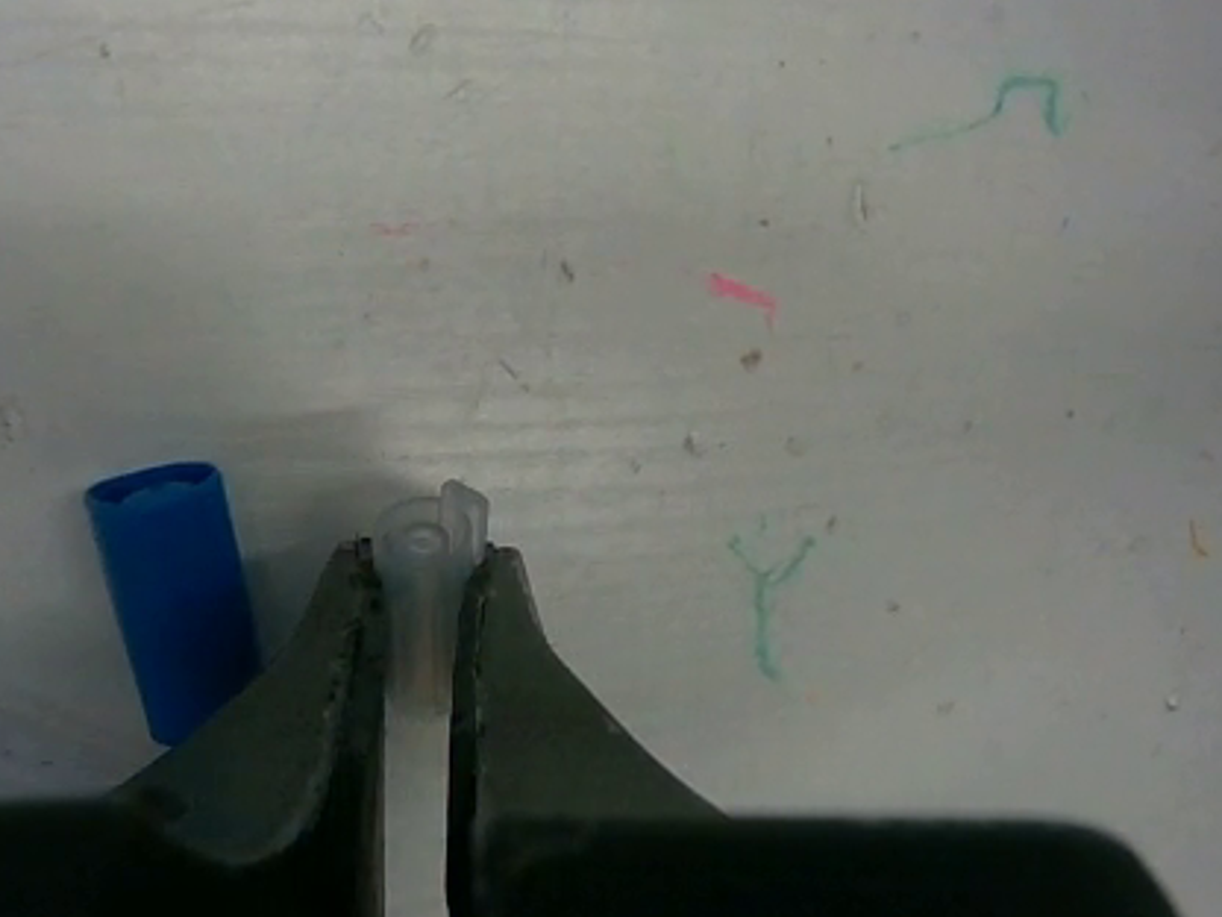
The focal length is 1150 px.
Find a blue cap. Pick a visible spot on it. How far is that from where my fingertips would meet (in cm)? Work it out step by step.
Where the fingertips would meet: at (454, 571), depth ≈ 14.8 cm
Blue cap: at (163, 518), depth ≈ 13.3 cm
Ahead = object depth − fingertip depth = 13.3 − 14.8 = -1.5 cm
Right of the fingertips ≈ -3.3 cm
Down from the fingertips ≈ -0.9 cm
Total distance = √(ahead² + right² + down²) = √((-1.5)² + (-3.3)² + (-0.9)²) = 3.7 cm
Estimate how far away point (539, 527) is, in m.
0.161
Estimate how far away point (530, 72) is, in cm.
15.0
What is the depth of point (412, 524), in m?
0.146
